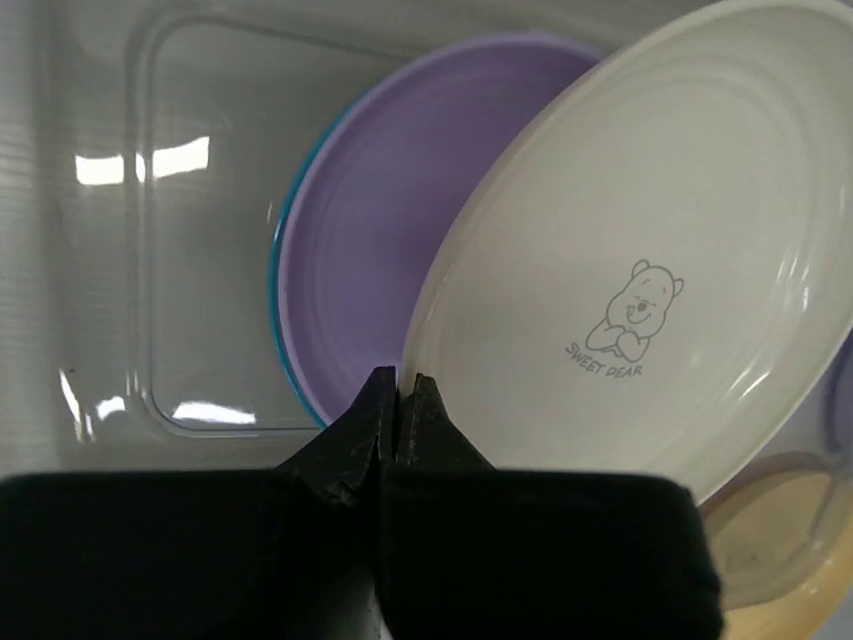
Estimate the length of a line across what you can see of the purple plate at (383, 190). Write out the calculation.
Actual span: about 16.7 cm
Edges: (285, 367), (504, 35)
Apparent span = sqrt((504 - 285)^2 + (367 - 35)^2) = 398 px
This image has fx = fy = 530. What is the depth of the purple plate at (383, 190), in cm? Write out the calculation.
Depth = focal length * actual span / apparent span = 530 * 16.7 / 398 = 22.2 cm
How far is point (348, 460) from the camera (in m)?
0.083
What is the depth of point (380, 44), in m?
0.222
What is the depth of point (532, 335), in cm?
16.3
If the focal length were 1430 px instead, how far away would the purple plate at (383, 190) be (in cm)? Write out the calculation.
Depth = focal length * actual span / apparent span = 1430 * 16.7 / 398 = 60.0 cm
